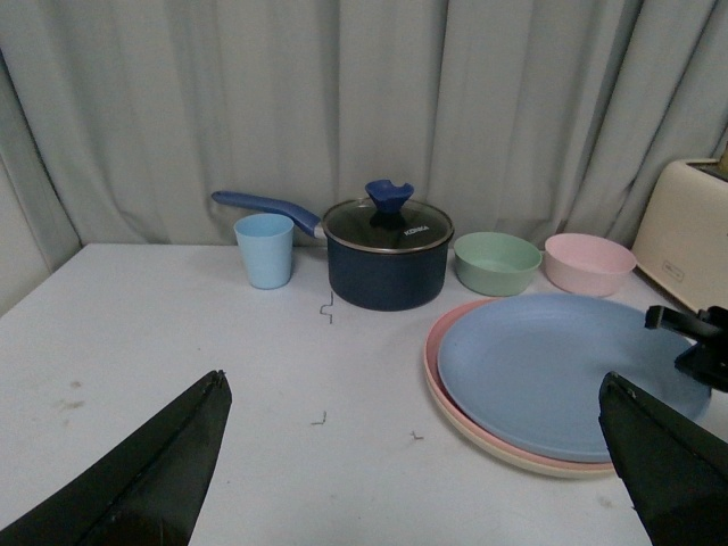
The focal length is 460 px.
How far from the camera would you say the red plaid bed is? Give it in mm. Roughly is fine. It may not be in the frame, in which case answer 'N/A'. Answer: N/A
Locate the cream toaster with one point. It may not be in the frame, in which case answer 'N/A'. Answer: <687, 234>
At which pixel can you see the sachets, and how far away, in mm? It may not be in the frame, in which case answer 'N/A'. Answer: N/A
